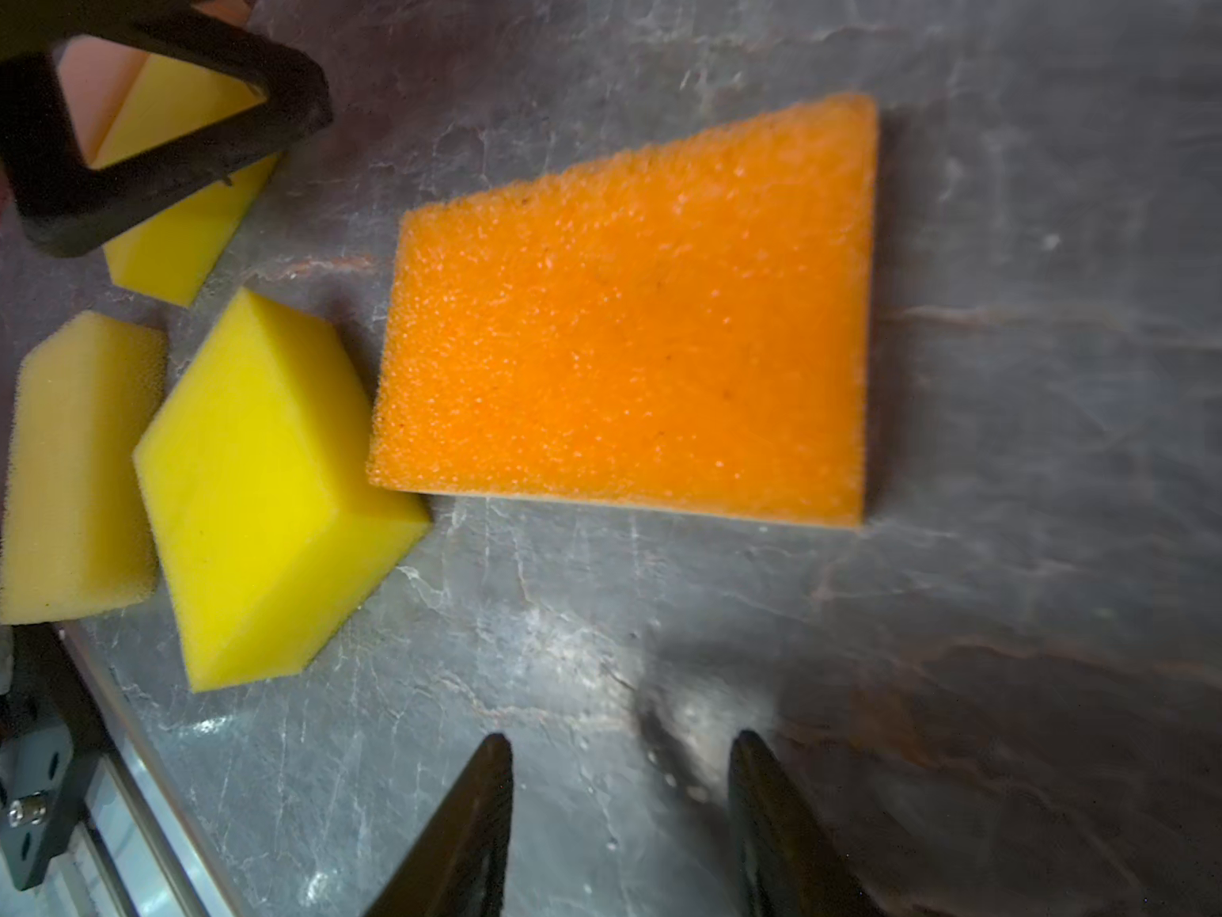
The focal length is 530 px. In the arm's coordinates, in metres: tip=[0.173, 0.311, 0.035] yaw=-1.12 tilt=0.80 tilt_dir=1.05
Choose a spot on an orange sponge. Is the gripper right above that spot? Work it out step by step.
Orange sponge: at (629, 338)
Where the gripper would land: (658, 730)
Gap right in the image ~ 0.005 m, after correcting for the viewing angle (in raw pixels, the point is left of the landing spot)
Gap up in the image ~ 0.074 m
Image right, in the arm's axes = (cos(yaw), sin(yaw)) = (cos(-1.12), sin(-1.12)) = (0.436, -0.900)
Image up, in the arm's axes = (-sin(yaw), cos(yaw)) = (0.900, 0.436)
Move = gap right * image right + gap up * image up = 0.005 * (0.436, -0.900) + 0.074 * (0.900, 0.436) = (0.069, 0.028) m
Goal = tip + move = (0.173, 0.311) + (0.069, 0.028) = (0.242, 0.339) m
Distance to move = sqrt(0.069**2 + 0.028**2) = 0.074 m
Lined up (within 0.02 m)? 0.074 >= 0.02, so no
